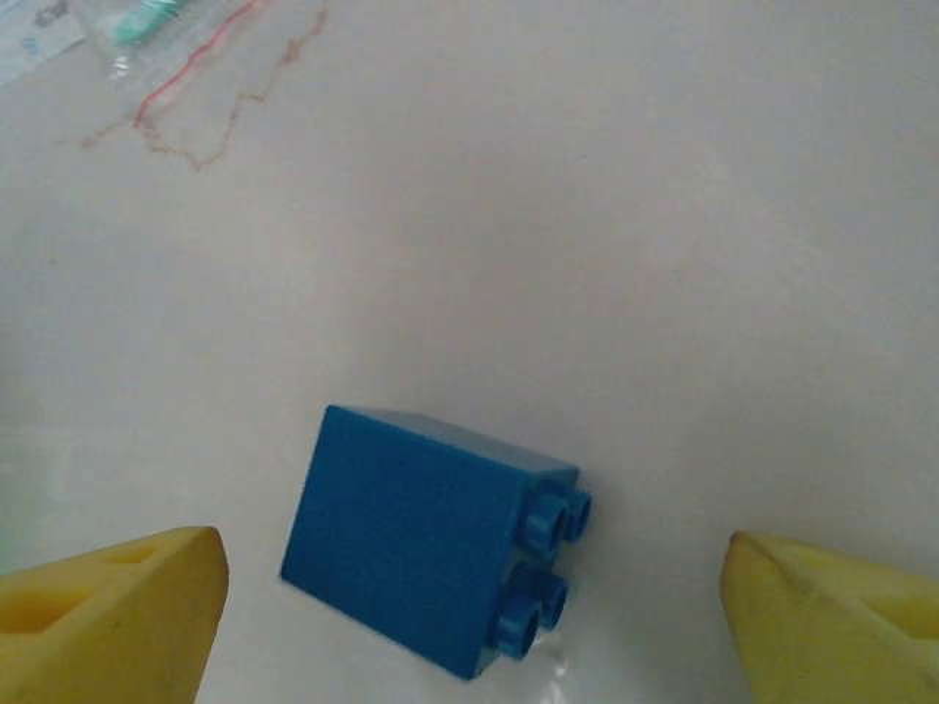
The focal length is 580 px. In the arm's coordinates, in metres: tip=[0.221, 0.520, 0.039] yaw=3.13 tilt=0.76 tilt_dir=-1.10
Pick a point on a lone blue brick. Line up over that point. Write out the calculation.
Lone blue brick: at (404, 536)
Spot straight below the gripper: (475, 558)
Gap right in the picture ≈ -0.007 m
Gap up in the picture ≈ 0.004 m
Picture right, in the arm's axes = (cos(yaw), sin(yaw)) = (cos(3.13), sin(3.13)) = (-1.000, 0.012)
Picture up, in the arm's axes = (-sin(yaw), cos(yaw)) = (-0.012, -1.000)
Move = gap right × picture right + gap up × picture up = -0.007 × (-1.000, 0.012) + 0.004 × (-0.012, -1.000) = (0.007, -0.004) m
New position = tip + move = (0.221, 0.520) + (0.007, -0.004) = (0.228, 0.516) m
Length of the move = √(0.007² + (-0.004)²) = 0.008 m
Lined up before moving (within 0.02 m)? 0.008 < 0.02, so yes
